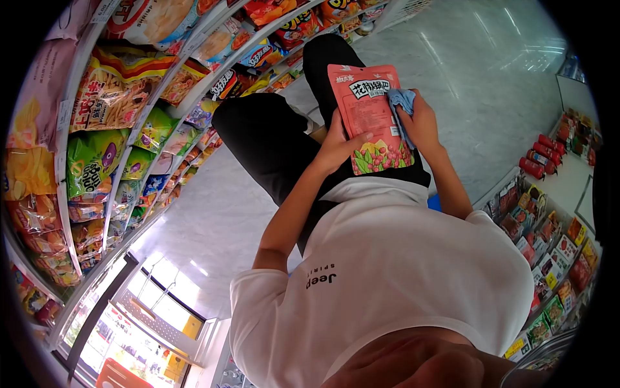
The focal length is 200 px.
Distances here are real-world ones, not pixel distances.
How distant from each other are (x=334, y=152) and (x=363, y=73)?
0.672ft

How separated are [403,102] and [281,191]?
35.4cm

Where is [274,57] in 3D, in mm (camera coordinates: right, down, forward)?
(-93, -433, 504)

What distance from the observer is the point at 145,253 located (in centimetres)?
179.7

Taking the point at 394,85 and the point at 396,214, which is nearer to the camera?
the point at 396,214

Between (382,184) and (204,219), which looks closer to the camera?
(382,184)

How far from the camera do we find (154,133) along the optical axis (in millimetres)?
439

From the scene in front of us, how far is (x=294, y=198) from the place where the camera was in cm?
41.6

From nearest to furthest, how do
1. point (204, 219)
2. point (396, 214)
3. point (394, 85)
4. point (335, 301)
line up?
point (335, 301) → point (396, 214) → point (394, 85) → point (204, 219)

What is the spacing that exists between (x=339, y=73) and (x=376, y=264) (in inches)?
15.00

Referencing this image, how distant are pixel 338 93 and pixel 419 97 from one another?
17.3 centimetres

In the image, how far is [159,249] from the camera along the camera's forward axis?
184.6 cm

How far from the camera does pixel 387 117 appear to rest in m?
0.364

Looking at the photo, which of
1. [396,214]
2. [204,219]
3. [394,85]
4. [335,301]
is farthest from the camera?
[204,219]

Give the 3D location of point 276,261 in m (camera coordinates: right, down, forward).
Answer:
(-0.062, 0.143, 0.416)

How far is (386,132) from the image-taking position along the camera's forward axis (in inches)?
14.61

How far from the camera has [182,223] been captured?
1.573 meters

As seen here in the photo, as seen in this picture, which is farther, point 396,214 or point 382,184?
point 382,184

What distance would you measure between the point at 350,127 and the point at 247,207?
45.27 inches

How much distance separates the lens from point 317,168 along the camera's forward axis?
0.396 m

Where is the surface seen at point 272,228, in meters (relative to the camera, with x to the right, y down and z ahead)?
(-0.071, 0.072, 0.430)

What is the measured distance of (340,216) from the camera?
0.373 metres

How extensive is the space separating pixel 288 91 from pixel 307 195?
0.872 m
